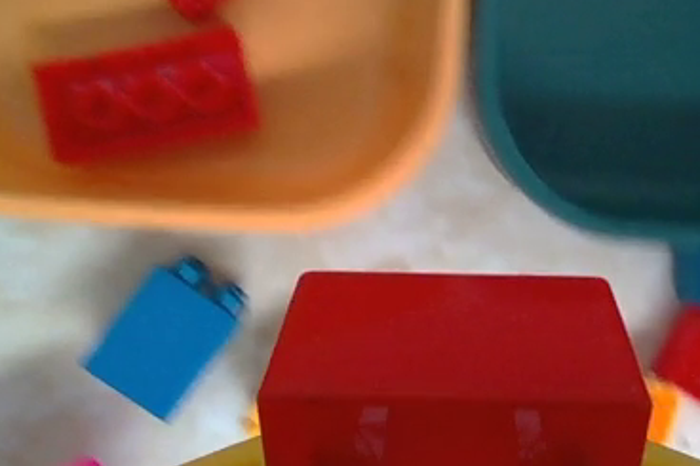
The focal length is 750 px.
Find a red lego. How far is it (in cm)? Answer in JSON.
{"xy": [453, 419], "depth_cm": 5.9}
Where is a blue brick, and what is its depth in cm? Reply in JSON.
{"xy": [179, 316], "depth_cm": 23.0}
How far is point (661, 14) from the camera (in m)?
0.290
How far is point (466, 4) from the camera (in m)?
0.218
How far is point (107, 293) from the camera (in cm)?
25.6
